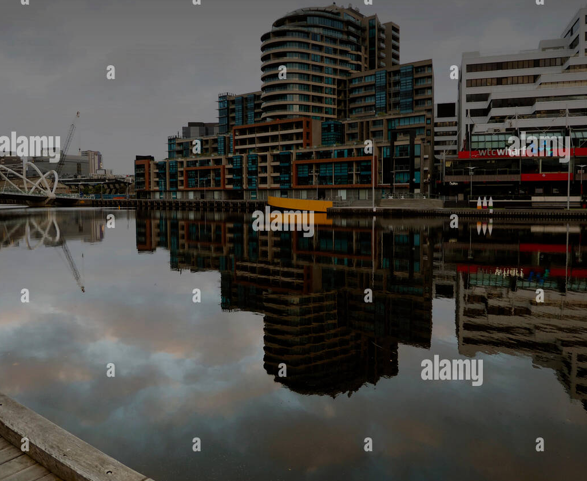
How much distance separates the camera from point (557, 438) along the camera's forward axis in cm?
925

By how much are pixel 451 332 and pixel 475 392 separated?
557cm

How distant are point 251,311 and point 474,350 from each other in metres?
9.49

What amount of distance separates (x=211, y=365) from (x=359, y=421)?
535 cm

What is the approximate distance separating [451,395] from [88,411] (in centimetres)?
881

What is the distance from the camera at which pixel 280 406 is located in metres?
10.8

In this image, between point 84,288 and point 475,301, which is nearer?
point 475,301

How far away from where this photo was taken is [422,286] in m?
25.5

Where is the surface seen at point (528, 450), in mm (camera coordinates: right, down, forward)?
(4502, 4030, 8773)

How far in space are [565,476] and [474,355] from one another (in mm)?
6793

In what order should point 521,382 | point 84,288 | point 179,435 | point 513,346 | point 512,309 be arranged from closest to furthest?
1. point 179,435
2. point 521,382
3. point 513,346
4. point 512,309
5. point 84,288

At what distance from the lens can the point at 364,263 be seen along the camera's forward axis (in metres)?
33.3

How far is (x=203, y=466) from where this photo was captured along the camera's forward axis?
810 centimetres

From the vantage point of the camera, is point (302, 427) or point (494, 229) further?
point (494, 229)

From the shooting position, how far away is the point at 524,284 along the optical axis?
26.0m

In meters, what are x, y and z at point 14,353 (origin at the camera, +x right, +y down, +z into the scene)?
(-9.09, 3.66, 14.58)

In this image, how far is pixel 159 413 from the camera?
10.3m

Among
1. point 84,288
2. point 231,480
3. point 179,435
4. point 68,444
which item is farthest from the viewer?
point 84,288

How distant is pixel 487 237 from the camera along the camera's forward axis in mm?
52156

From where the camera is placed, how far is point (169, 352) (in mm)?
14852

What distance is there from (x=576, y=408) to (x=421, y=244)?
35653 millimetres

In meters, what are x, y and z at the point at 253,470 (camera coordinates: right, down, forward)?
(-0.71, 4.06, 7.96)

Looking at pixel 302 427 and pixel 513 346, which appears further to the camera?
pixel 513 346
